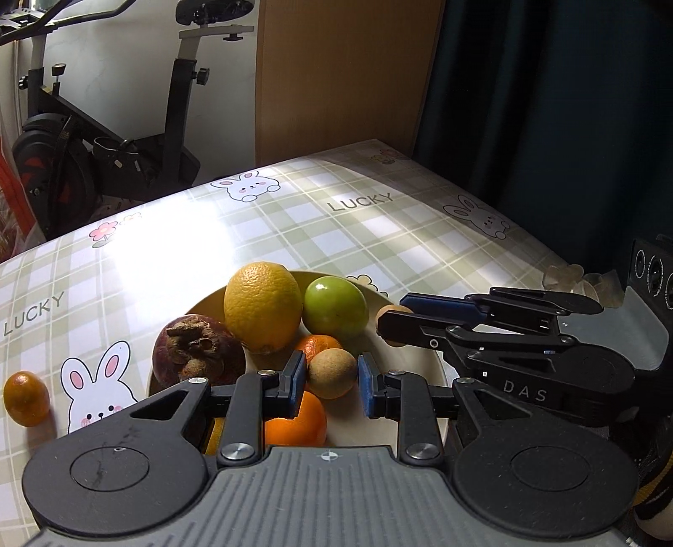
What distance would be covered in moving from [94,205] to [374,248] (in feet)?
3.621

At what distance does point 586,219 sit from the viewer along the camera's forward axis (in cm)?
32.4

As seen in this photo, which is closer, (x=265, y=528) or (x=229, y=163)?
(x=265, y=528)

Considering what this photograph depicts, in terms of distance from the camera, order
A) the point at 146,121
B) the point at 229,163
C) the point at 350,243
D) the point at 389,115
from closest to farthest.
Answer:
the point at 350,243, the point at 389,115, the point at 146,121, the point at 229,163

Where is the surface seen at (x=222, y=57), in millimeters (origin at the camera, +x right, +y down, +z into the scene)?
(-392, -830, 884)

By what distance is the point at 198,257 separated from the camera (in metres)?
0.292

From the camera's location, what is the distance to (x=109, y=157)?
0.602 metres

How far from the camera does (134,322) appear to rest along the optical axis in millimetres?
231

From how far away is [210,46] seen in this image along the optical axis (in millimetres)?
837

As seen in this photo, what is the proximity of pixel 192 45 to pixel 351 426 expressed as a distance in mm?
918

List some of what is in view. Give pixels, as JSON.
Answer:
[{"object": "fruit bowl", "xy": [414, 365]}]

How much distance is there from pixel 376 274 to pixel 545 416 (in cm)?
23.9

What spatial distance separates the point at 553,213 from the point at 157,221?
53.4 cm

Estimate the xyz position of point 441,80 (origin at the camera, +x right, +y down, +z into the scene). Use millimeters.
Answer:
(203, -370, 460)

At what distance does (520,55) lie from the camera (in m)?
0.317

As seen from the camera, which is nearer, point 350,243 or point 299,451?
point 299,451

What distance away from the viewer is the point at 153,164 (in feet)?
2.705

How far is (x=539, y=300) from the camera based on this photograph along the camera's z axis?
179mm
